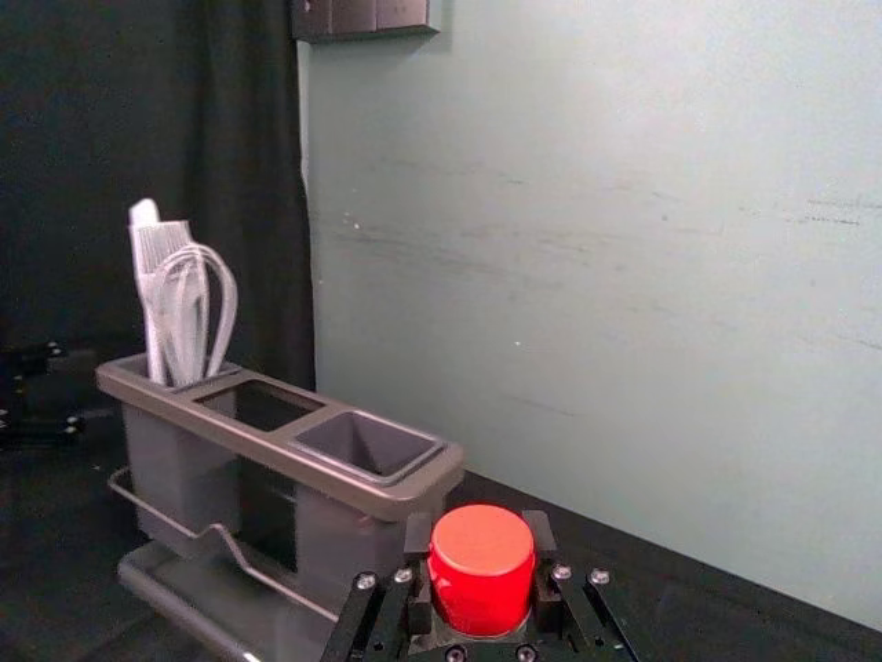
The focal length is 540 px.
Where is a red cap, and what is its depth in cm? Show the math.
Pixel: (483, 563)
Edge pixels: (428, 564), (534, 577)
Span in the image = √((534 − 428)² + (577 − 564)²) = 107 px
Real span ≈ 2.6 cm
Distance = focal length × real span / span in the image = 540 × 2.6 / 107 = 13.1 cm
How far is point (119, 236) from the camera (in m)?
0.831
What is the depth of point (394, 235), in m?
0.906
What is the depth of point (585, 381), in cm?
78.5
